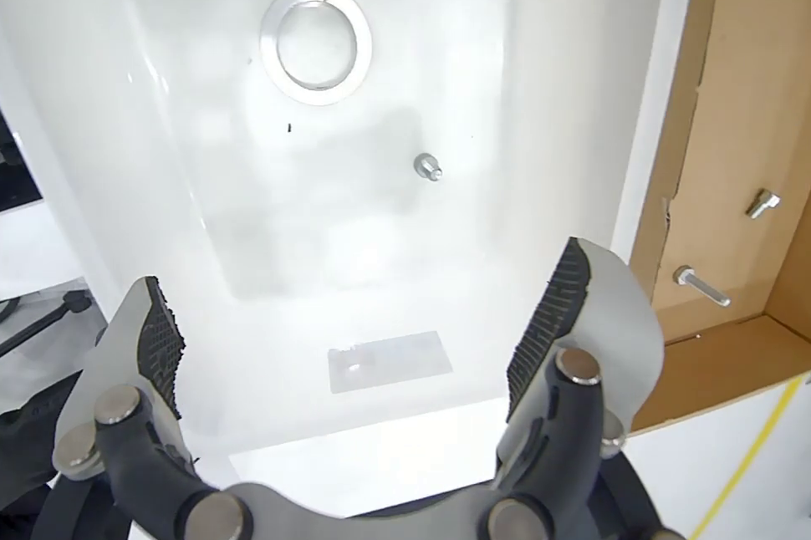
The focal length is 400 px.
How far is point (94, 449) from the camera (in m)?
0.08
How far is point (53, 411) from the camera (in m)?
0.72
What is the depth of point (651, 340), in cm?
8.5
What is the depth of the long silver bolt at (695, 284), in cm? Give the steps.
True size ~ 4.0 cm
Edges: (676, 269), (724, 307)
Size in the image = sqrt((724 - 676)**2 + (307 - 269)**2) = 61 px
Depth = focal length * true size / size in the image = 400 * 4.0 / 61 = 26.2 cm
